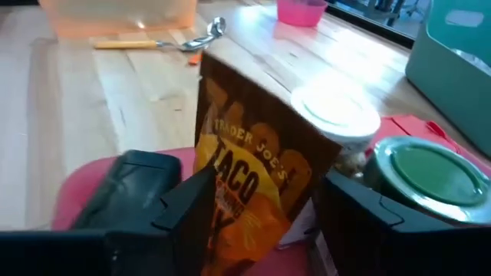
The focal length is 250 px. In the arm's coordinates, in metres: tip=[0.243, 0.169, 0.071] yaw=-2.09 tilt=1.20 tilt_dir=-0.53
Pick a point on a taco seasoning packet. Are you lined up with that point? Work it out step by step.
Taco seasoning packet: at (245, 184)
Spot straight below the gripper: (268, 179)
Offset right in the image ≈ -0.010 m
Offset up in the image ≈ -0.009 m
Image right, in the arm's axes = (cos(yaw), sin(yaw)) = (cos(-2.09), sin(-2.09)) = (-0.496, -0.868)
Image up, in the arm's axes = (-sin(yaw), cos(yaw)) = (0.868, -0.496)
Move = offset right × image right + offset up × image up = -0.010 × (-0.496, -0.868) + (-0.009) × (0.868, -0.496) = (-0.003, 0.013) m
Target = tip + move = (0.243, 0.169) + (-0.003, 0.013) = (0.240, 0.182) m
Length of the move = √((-0.003)² + 0.013²) = 0.013 m
Lined up (within 0.02 m)? 0.013 < 0.02, so yes
